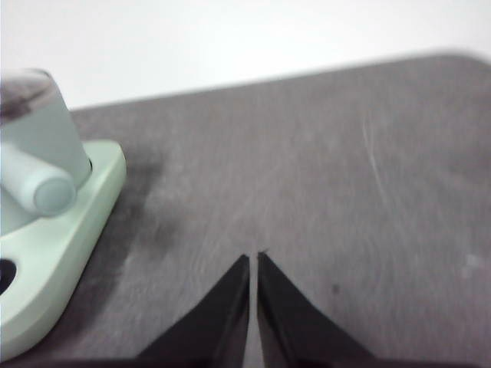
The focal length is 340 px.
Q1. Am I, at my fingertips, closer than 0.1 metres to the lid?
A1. No

